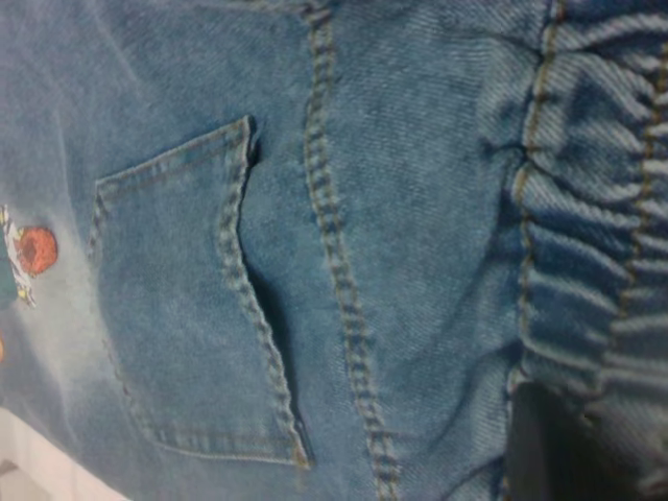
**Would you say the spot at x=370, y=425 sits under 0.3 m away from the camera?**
yes

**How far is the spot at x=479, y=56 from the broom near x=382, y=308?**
I can't spot any broom.

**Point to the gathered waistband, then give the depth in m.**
x=596, y=239, 0.114 m

